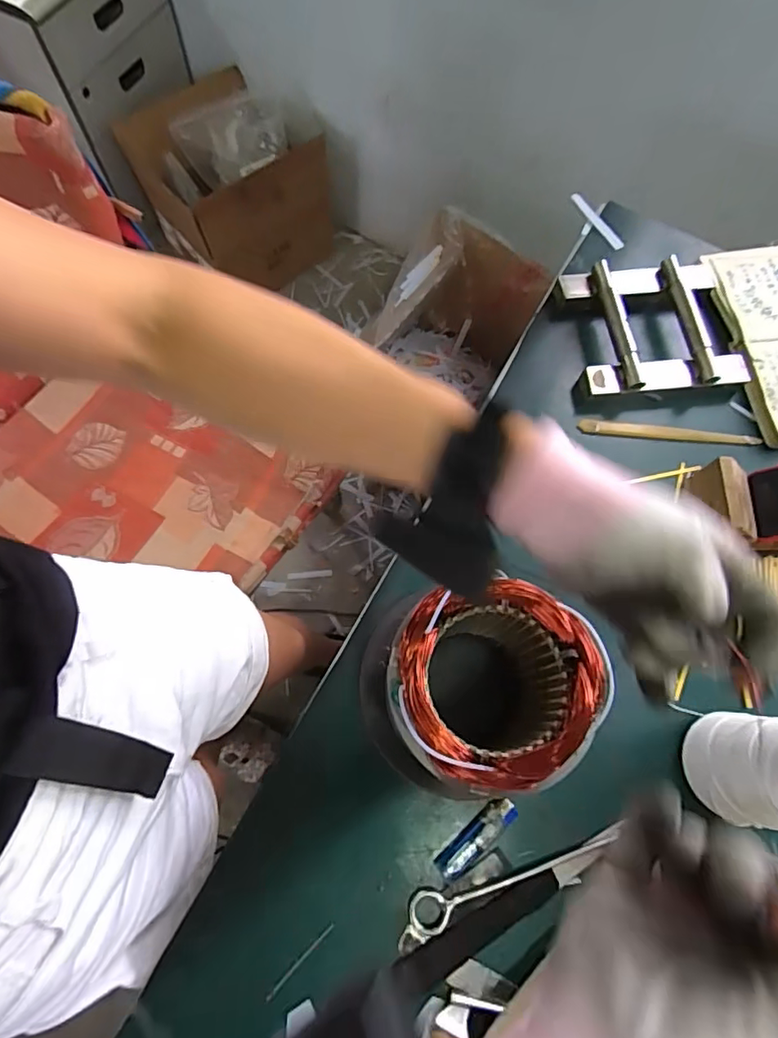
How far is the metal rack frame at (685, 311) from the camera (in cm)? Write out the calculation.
Edges: (558, 277), (750, 380)
Real size ≈ 26.7 cm
Apparent size = √((750 − 558)² + (380 − 277)²) = 218 px
Focal length ≈ 530 px
Distance = focal length × real size / apparent size = 530 × 26.7 / 218 = 64.9 cm
